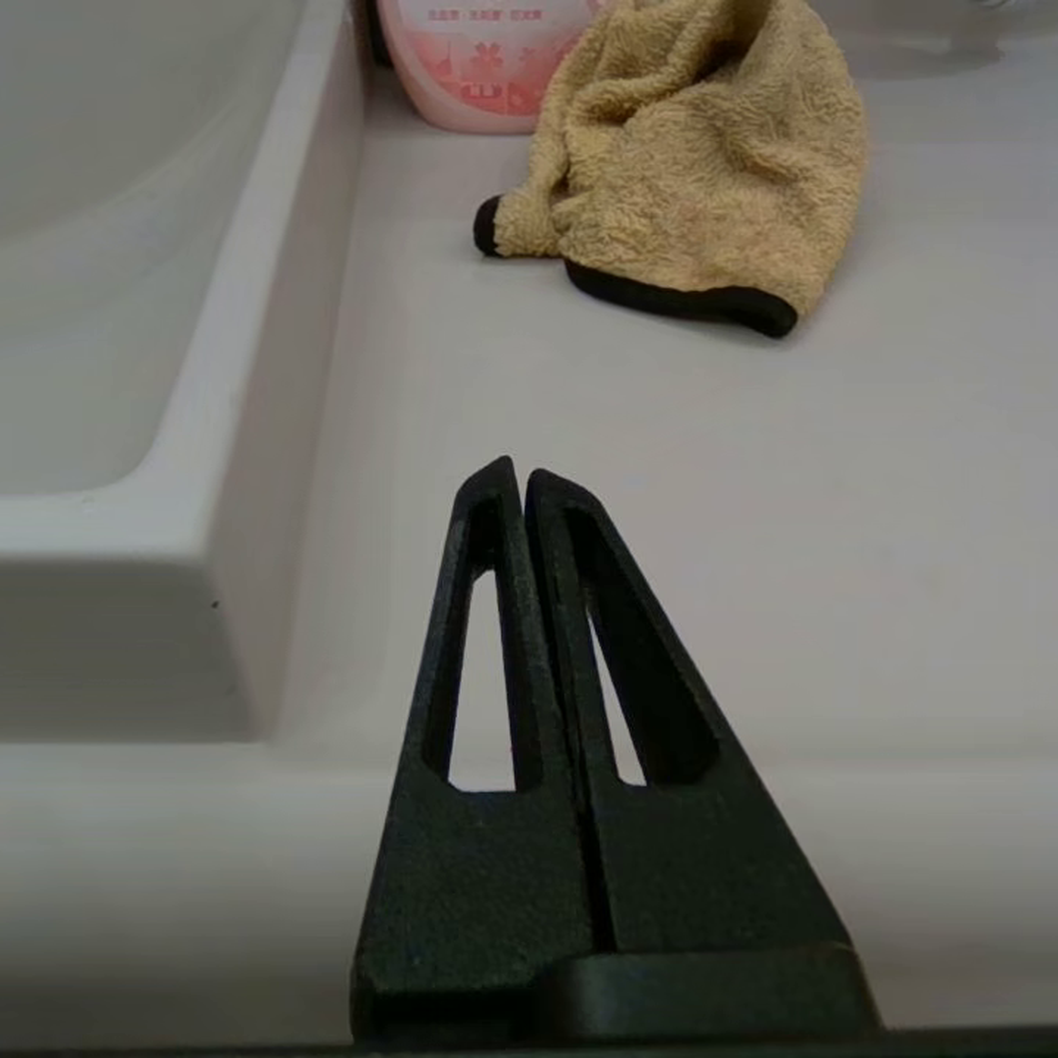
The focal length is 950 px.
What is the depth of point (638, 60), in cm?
34.0
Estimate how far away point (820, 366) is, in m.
0.293
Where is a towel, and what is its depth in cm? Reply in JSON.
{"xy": [689, 193], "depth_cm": 31.8}
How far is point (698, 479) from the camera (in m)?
0.258
